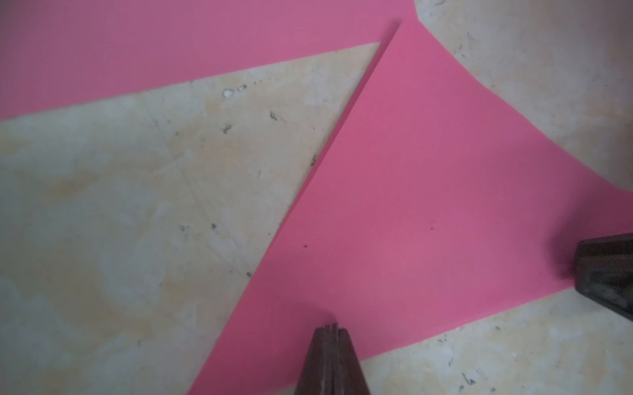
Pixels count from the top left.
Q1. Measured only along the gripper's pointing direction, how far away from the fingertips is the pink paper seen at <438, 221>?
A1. Around 2.4 cm.

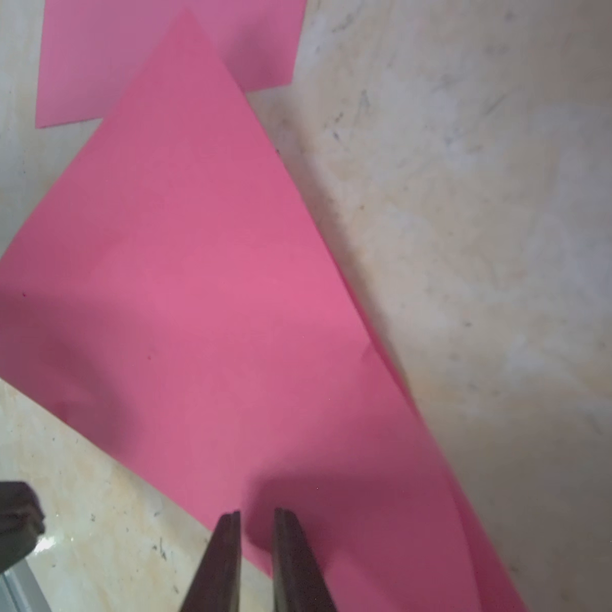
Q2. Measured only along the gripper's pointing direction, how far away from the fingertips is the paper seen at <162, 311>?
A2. Around 3.7 cm.

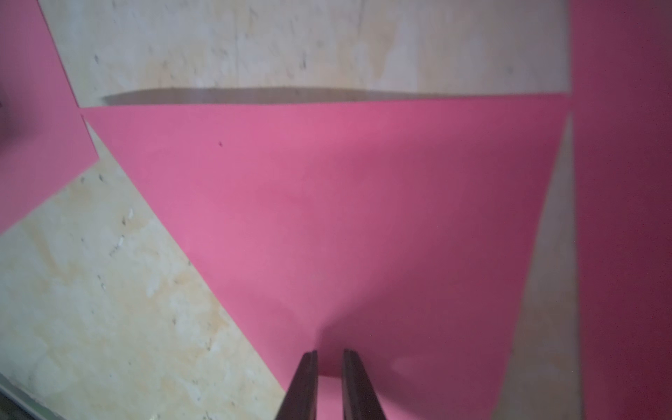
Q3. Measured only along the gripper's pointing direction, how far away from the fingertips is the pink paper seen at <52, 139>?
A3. Around 7.3 cm.

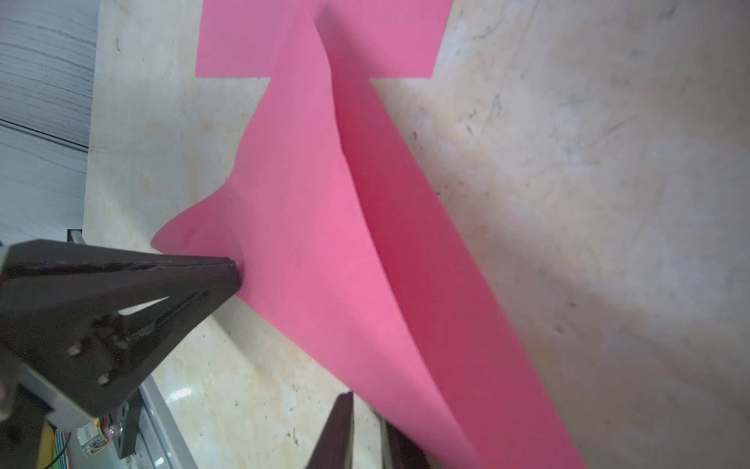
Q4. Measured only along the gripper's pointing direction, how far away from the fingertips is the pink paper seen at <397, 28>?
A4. Around 4.8 cm.

